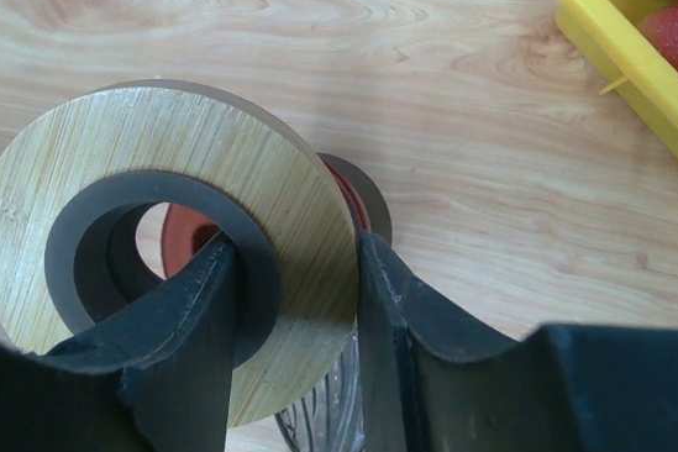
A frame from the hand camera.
Q1. The yellow bin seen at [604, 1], left of the hand or right of it?
A1. right

Q2. How far ahead of your fingertips is the yellow bin, counting only the way the gripper faces? [millimeters] Just the number.
A2. 127

